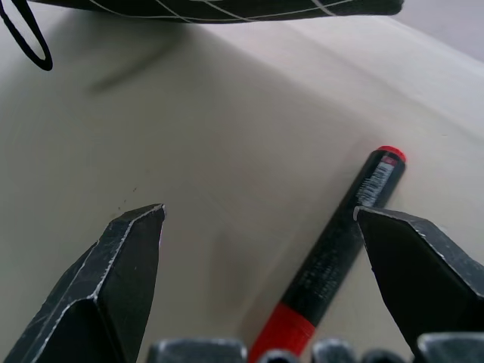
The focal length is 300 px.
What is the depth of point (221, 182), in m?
0.139
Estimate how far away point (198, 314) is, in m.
0.117
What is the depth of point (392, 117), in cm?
15.0
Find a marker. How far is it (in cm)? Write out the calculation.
Location: (295, 319)
Edges: (312, 249), (348, 270)
Size in the image = √((348 - 312)² + (270 - 249)²) = 42 px
Physical size ≈ 1.6 cm
Depth = focal length × physical size / size in the image = 300 × 1.6 / 42 = 11.4 cm
